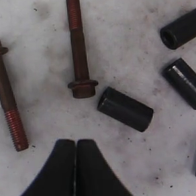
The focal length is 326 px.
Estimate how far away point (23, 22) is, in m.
0.231
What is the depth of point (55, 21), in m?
0.234
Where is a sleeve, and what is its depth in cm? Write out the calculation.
Position in the image: (125, 109)
Opposite edges: (101, 97), (150, 122)
Apparent span = √((150 - 101)² + (122 - 97)²) = 55 px
Actual span ≈ 3.6 cm
Distance from the camera = focal length · actual span / apparent span = 326 · 3.6 / 55 = 21.3 cm
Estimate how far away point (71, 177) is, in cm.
9.2
